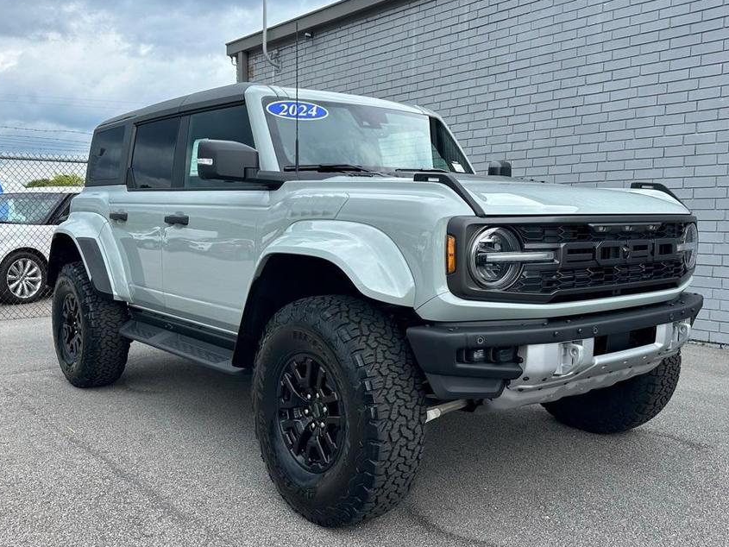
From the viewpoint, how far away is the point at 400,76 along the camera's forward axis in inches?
355

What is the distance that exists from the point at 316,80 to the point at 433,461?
8242 millimetres

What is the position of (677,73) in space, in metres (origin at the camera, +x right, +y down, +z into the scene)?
(3.11, -1.98, 6.32)

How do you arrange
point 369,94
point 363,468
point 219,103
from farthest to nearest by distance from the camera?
point 369,94
point 219,103
point 363,468

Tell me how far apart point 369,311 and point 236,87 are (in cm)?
169

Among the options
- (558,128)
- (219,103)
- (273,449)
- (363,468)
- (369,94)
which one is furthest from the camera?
(369,94)

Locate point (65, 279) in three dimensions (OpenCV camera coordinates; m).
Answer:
(-2.15, 0.05, 4.65)

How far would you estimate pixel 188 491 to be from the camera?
9.54ft

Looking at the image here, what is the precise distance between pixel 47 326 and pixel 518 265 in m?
6.50

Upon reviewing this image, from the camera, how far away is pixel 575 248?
7.86 feet

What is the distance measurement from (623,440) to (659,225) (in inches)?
55.4

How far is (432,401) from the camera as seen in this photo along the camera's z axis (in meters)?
2.93

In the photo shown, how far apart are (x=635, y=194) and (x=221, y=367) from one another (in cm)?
217

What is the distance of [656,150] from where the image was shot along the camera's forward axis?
6.50 meters

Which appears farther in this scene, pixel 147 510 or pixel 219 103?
pixel 219 103

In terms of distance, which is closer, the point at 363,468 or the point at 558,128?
the point at 363,468

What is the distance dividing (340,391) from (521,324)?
724mm

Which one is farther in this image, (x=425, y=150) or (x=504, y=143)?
(x=504, y=143)

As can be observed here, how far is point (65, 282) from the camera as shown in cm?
466

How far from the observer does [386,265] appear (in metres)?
2.38

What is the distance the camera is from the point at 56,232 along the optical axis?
188 inches

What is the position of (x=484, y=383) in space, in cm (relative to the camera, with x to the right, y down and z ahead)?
(43, 40, 230)

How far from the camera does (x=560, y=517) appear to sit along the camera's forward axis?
2.69 meters
